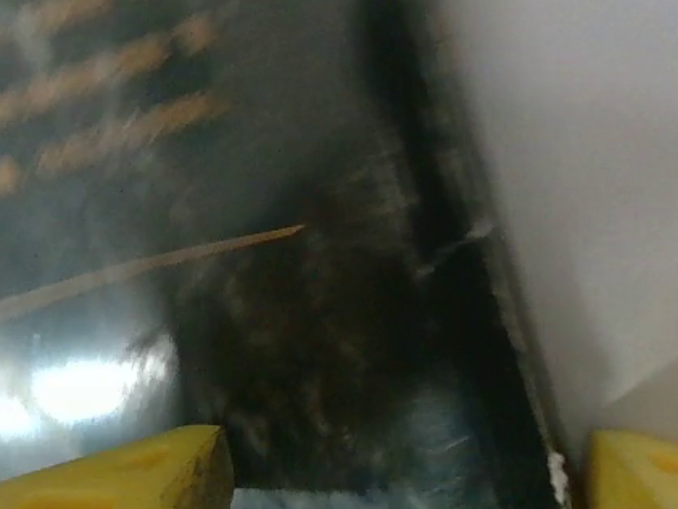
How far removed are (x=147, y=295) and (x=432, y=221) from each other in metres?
0.043

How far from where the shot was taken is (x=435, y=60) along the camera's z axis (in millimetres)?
72

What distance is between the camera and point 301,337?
8.9 centimetres

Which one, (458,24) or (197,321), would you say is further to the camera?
(197,321)

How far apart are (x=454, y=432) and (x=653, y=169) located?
0.044 m

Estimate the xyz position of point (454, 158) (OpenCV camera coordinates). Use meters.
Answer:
(0.014, -0.012, 0.076)

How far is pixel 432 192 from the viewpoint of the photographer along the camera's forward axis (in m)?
0.078

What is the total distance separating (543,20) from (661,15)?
12mm

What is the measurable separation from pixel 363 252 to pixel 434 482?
0.116 feet

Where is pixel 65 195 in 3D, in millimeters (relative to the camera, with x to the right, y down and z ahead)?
(-39, -8, 93)

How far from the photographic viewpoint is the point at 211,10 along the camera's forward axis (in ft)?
0.254

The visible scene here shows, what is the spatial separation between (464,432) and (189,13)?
6.6 cm

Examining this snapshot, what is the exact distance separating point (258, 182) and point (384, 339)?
0.088 feet

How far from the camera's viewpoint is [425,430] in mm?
88

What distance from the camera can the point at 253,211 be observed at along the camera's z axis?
85 mm

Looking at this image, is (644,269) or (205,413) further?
(205,413)

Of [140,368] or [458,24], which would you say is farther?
[140,368]

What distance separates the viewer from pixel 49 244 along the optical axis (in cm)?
9.6

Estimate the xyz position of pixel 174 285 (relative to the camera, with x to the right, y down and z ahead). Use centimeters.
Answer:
(-2.3, 0.4, 9.2)

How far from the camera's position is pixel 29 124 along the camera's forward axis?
91mm

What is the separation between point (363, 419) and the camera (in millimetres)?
90
